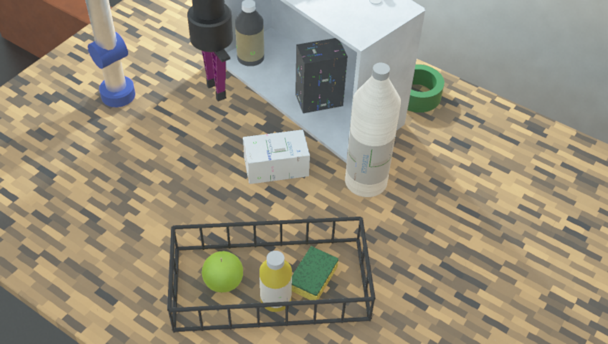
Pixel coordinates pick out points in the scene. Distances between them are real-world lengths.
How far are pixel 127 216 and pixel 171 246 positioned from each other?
185 mm

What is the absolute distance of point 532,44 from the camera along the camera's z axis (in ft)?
6.135

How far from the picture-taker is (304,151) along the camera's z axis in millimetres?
1510

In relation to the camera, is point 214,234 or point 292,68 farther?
point 292,68

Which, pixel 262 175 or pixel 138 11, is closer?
pixel 262 175

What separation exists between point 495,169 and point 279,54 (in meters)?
0.581

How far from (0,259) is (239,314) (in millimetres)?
469

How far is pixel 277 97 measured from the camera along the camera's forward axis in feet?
5.551

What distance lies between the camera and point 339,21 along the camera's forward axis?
1390mm

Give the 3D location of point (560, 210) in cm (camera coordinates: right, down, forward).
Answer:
(52.0, 7.8, 151.2)

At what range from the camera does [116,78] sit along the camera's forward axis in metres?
1.626

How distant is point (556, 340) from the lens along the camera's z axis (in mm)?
1322

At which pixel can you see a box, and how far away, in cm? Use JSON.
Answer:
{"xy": [320, 74], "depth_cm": 158.5}

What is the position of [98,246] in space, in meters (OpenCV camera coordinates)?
(-0.395, 0.143, 1.430)

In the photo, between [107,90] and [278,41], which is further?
[278,41]

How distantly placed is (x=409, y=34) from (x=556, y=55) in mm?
601

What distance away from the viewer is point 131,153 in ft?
5.203

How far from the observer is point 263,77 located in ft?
5.689
